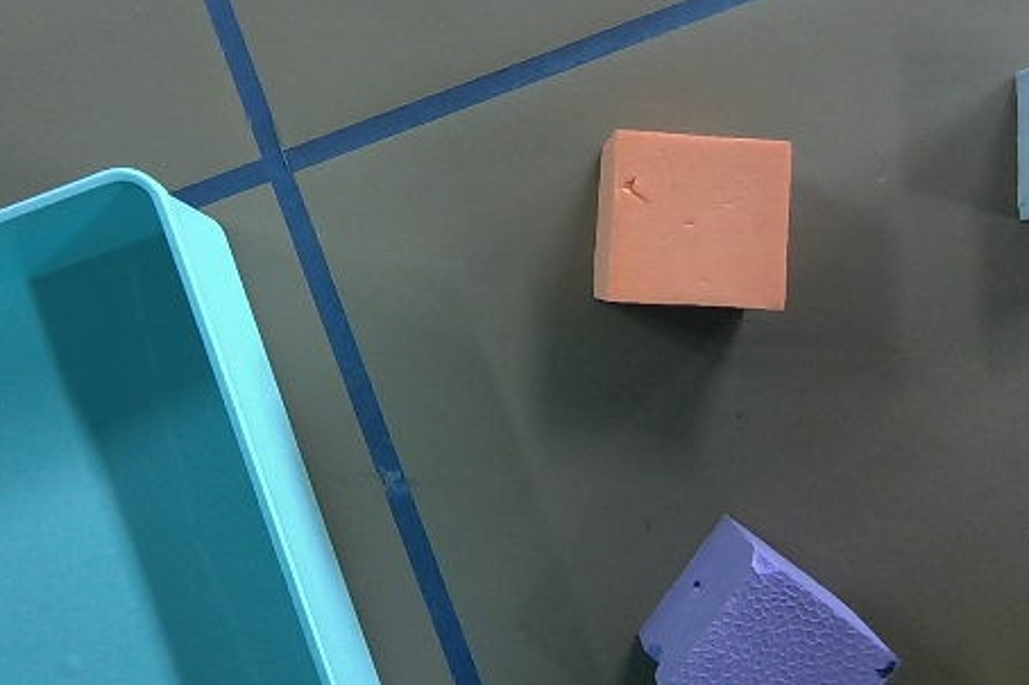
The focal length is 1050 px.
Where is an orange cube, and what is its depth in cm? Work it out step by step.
Position in the image: (692, 230)
Edge pixels: (689, 303), (697, 137)
Size in pixels = sqrt((697 - 689)**2 + (303 - 137)**2) = 166 px
Real size ~ 5.8 cm
Depth = focal length * real size / size in pixels = 1050 * 5.8 / 166 = 36.7 cm
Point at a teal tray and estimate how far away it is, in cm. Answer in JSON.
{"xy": [48, 527], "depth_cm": 41.5}
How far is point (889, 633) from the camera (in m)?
0.418
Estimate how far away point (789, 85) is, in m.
0.430
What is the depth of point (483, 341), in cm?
42.3
